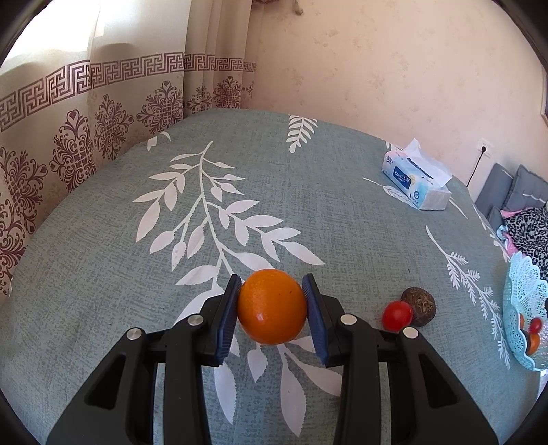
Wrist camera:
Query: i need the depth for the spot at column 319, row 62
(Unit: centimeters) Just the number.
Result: 78.2
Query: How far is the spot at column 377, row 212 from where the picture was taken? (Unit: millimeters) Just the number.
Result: 258
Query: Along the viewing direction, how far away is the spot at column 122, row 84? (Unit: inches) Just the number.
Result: 10.8
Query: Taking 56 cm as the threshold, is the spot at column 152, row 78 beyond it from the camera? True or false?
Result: False.
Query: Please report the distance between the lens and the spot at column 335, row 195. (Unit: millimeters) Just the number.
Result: 268
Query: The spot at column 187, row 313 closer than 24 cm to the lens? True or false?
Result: True.
